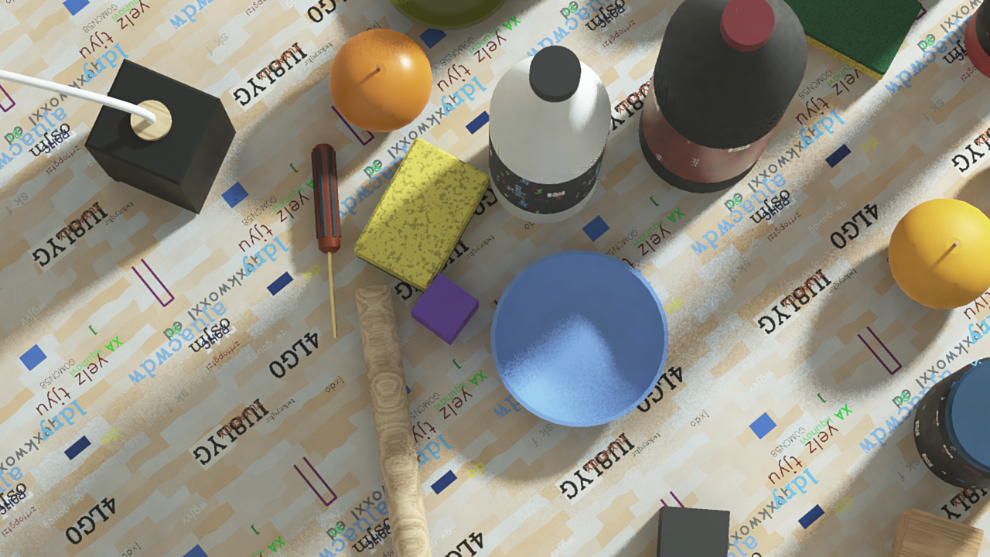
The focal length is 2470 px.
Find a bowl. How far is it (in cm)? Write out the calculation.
Location: (579, 338)
Edges: (491, 338), (668, 338)
Size in pixels = 668 - 491 = 177 px
True size ~ 12.0 cm
Distance from the camera = focal length * true size / size in pixels = 2470 * 12.0 / 177 = 167.5 cm
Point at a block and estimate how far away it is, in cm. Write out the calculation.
Location: (445, 309)
Edges: (424, 293), (466, 324)
Size in pixels = sqrt((466 - 424)**2 + (324 - 293)**2) = 52 px
True size ~ 3.5 cm
Distance from the camera = focal length * true size / size in pixels = 2470 * 3.5 / 52 = 166.2 cm
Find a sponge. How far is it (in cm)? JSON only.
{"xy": [858, 29], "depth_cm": 170.6}
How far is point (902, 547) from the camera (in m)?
1.629
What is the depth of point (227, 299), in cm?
170.1
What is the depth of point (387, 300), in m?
1.680
